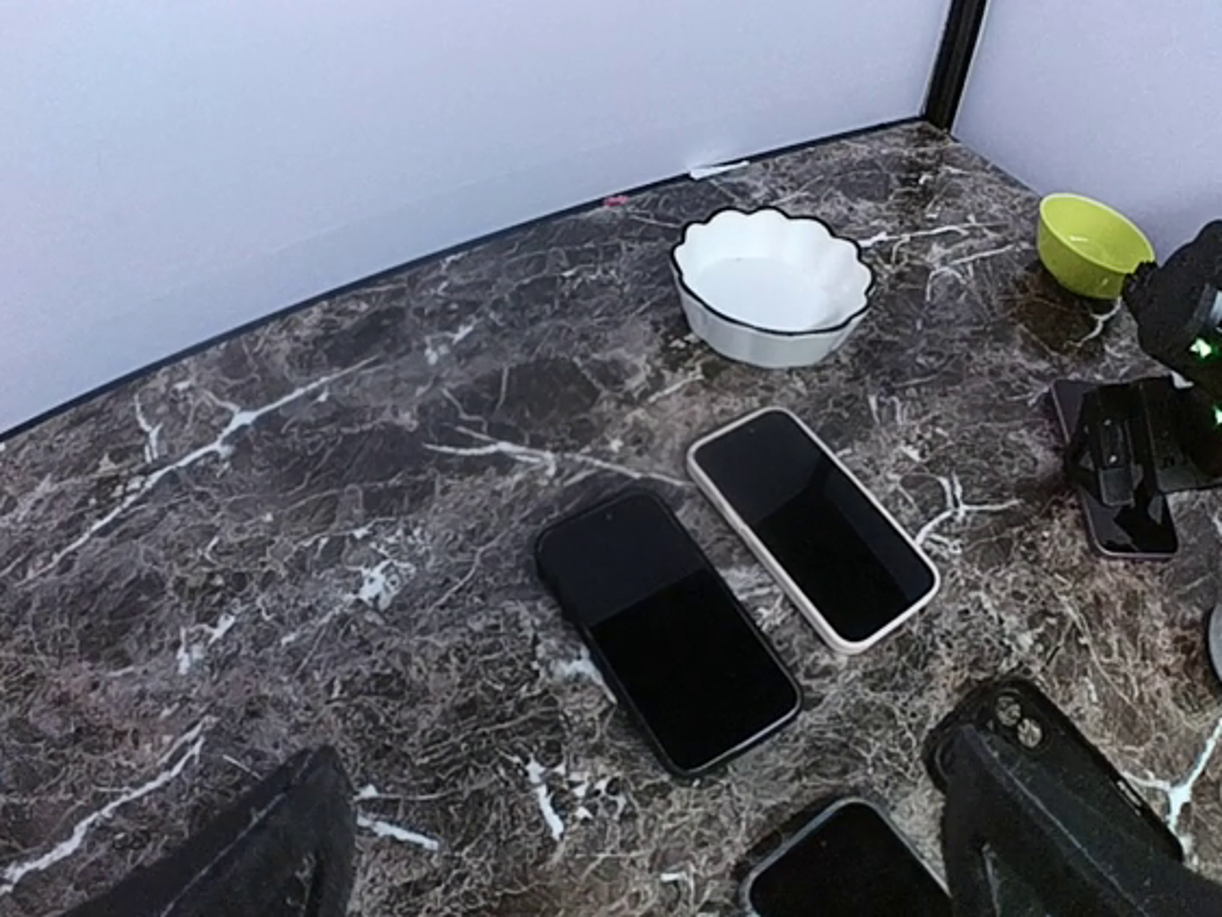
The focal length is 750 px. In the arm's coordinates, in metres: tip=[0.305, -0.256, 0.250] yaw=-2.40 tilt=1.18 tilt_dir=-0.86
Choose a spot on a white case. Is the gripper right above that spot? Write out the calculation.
White case: at (807, 608)
Where the gripper would land: (618, 915)
Error right in the image ≈ 0.095 m
Error up in the image ≈ 0.148 m
Image right, in the arm's axes = (cos(yaw), sin(yaw)) = (cos(-2.40), sin(-2.40)) = (-0.737, -0.675)
Image up, in the arm's axes = (-sin(yaw), cos(yaw)) = (0.675, -0.737)
Move = error right × image right + error up × image up = 0.095 × (-0.737, -0.675) + 0.148 × (0.675, -0.737) = (0.030, -0.173) m
Goal = tip + move = (0.305, -0.256) + (0.030, -0.173) = (0.335, -0.429) m
Length of the move = √(0.030² + (-0.173)²) = 0.176 m
Lined up (within 0.02 m)? 0.176 ≥ 0.02, so no
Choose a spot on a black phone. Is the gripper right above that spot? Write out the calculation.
Black phone: at (850, 863)
Where the gripper would land: (618, 915)
Error right in the image ≈ 0.100 m
Error up in the image ≈ 0.016 m
Image right, in the arm's axes = (cos(yaw), sin(yaw)) = (cos(-2.40), sin(-2.40)) = (-0.737, -0.675)
Image up, in the arm's axes = (-sin(yaw), cos(yaw)) = (0.675, -0.737)
Move = error right × image right + error up × image up = 0.100 × (-0.737, -0.675) + 0.016 × (0.675, -0.737) = (-0.063, -0.079) m
Goal = tip + move = (0.305, -0.256) + (-0.063, -0.079) = (0.242, -0.335) m
Length of the move = √((-0.063)² + (-0.079)²) = 0.101 m
Lined up (within 0.02 m)? 0.101 ≥ 0.02, so no
